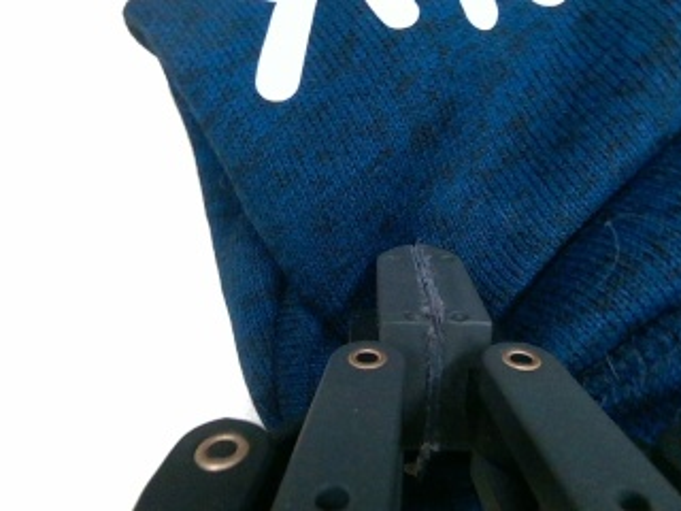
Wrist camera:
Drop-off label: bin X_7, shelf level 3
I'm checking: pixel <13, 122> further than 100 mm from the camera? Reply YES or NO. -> YES
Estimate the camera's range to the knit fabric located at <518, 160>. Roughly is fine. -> 121 mm
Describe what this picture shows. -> A dark gripper is over a piece of dark blue, folded knit fabric with white printed shapes near the top, against a bright white background.
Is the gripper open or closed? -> The gripper looks closed, with its fingertips pressed together.
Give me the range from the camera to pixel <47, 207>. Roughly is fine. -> 152 mm
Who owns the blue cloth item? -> The photo doesn't show who owns it, so I can't tell.
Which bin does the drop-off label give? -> Bin X_7
